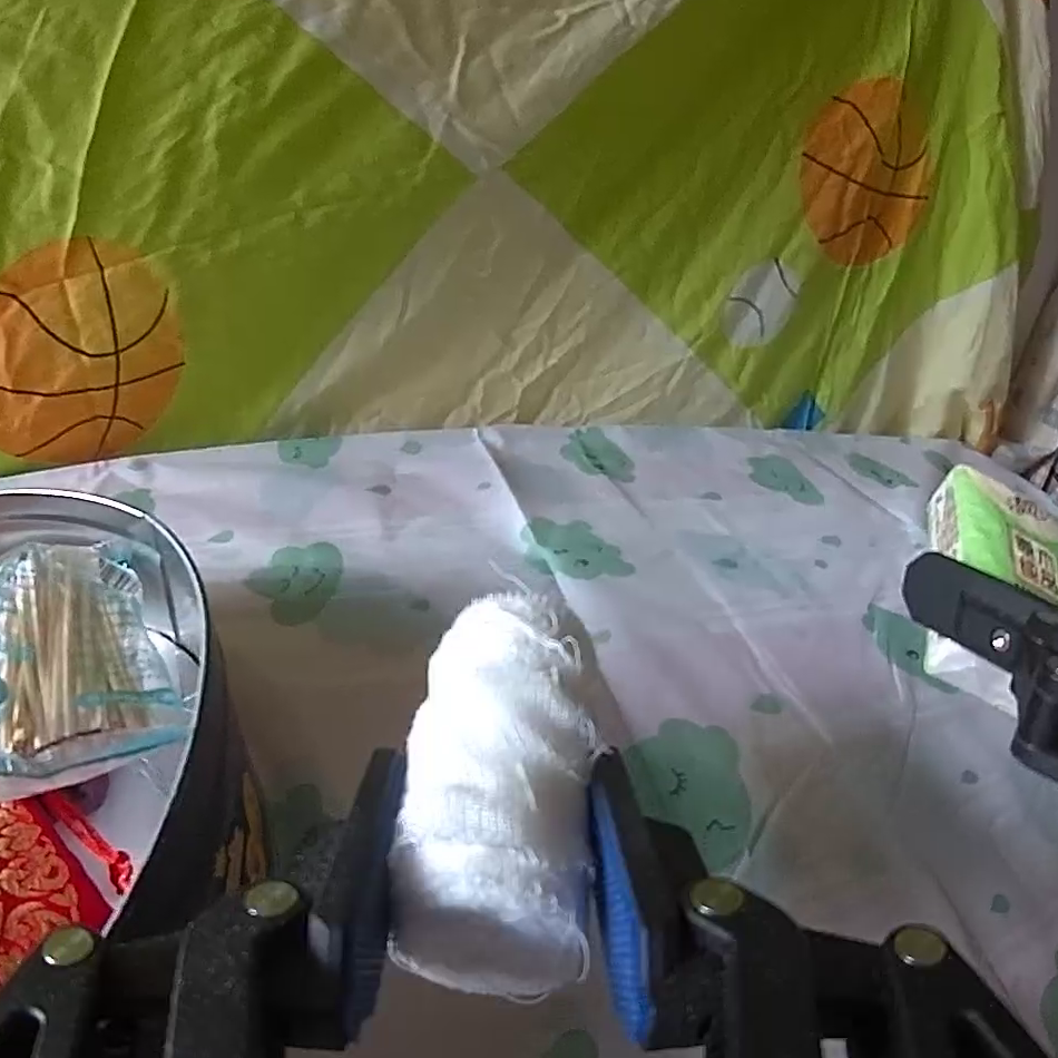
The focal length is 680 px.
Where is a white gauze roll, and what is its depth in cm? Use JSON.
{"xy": [491, 859], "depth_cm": 8.9}
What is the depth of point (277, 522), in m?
0.331
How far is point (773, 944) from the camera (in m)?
0.066
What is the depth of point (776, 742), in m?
0.217
